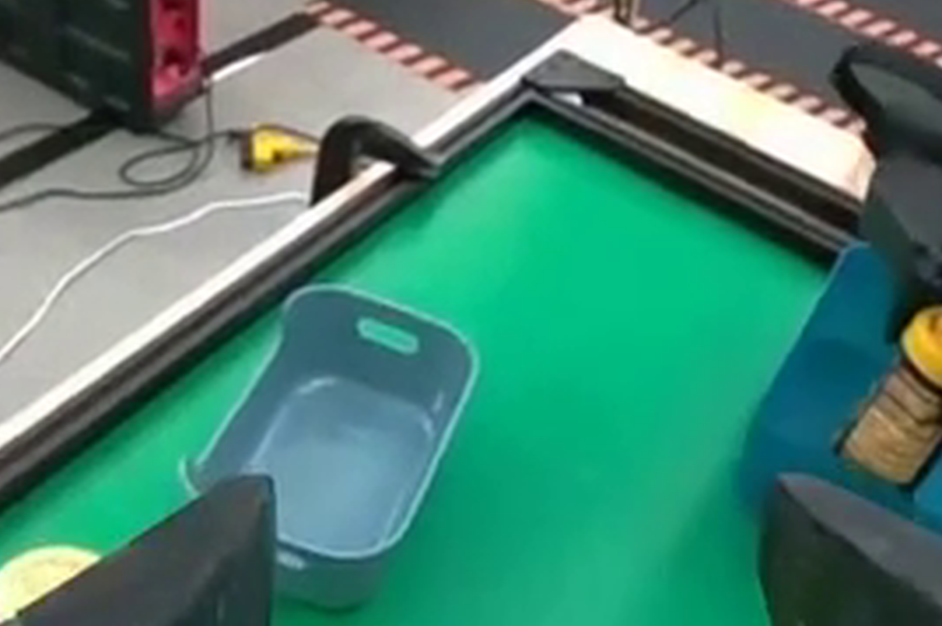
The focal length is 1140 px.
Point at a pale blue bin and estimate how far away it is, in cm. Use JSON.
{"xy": [344, 421], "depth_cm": 59.6}
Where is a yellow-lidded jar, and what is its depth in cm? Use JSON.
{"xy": [894, 435], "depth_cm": 54.1}
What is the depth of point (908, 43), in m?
2.78
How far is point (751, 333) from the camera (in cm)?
70.3
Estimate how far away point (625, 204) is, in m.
0.78
